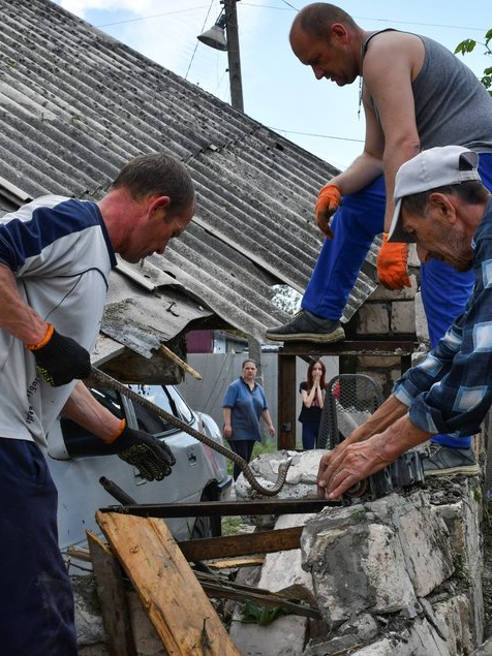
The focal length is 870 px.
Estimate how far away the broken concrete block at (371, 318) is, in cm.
710.9
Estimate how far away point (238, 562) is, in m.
4.676
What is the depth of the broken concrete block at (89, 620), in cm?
359.2
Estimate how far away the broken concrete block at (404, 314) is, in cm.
712.1
